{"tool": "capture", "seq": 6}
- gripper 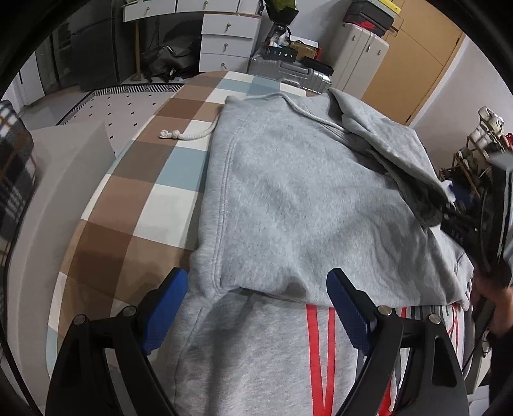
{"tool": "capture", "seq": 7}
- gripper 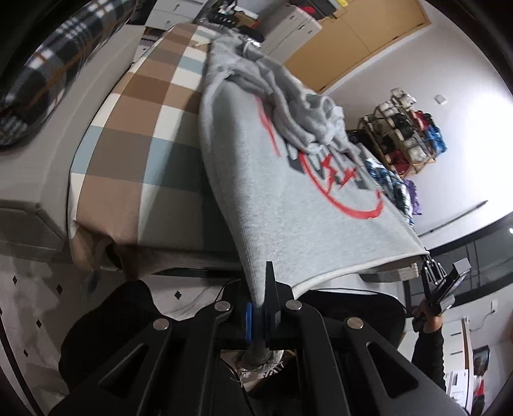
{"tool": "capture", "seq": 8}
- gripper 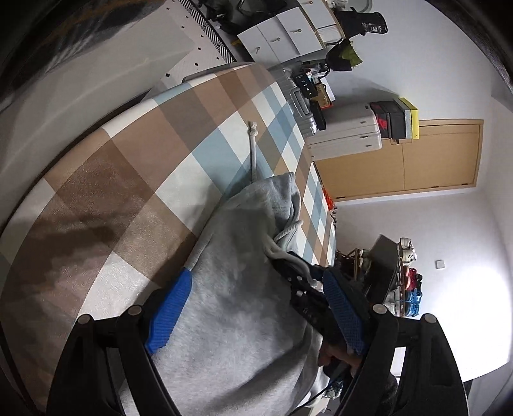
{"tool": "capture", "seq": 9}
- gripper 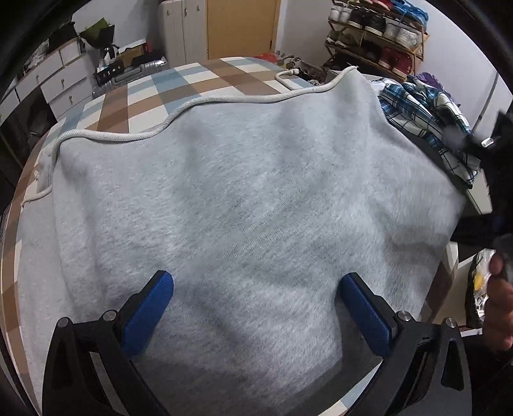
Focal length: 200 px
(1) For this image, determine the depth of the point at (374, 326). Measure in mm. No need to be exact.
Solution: Approximately 68 mm
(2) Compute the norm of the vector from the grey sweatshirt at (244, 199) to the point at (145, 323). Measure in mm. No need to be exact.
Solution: Approximately 97 mm
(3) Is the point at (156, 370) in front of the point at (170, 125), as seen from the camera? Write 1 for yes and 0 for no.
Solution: 1
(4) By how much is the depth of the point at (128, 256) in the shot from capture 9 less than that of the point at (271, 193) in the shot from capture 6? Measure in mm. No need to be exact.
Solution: 74 mm
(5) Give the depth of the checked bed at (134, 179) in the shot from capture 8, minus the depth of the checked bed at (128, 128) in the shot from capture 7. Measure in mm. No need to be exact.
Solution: -41 mm
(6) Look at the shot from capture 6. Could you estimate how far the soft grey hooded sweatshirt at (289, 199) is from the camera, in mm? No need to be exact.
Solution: Approximately 188 mm
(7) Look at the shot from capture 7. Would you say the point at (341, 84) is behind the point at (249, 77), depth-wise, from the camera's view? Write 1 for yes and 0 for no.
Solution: 1
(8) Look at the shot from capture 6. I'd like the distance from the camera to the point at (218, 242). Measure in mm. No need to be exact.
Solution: Approximately 146 mm
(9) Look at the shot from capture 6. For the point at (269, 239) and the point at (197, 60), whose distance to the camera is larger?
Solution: The point at (197, 60)
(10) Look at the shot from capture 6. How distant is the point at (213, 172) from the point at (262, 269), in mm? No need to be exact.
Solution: Approximately 107 mm
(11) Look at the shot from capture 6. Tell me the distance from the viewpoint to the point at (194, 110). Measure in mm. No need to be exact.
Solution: Approximately 270 mm
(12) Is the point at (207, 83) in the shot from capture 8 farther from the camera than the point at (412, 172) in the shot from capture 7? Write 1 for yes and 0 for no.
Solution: 0
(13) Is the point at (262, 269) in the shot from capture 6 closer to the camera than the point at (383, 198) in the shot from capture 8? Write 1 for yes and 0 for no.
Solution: 1
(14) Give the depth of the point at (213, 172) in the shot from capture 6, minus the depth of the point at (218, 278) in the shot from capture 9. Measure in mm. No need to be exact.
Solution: 84 mm
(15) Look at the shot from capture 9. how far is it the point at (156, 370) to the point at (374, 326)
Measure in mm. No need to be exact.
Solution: Approximately 119 mm
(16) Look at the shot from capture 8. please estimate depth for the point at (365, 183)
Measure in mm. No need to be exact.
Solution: Approximately 2090 mm
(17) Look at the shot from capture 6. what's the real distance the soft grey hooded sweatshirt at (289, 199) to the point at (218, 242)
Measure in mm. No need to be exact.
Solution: Approximately 82 mm
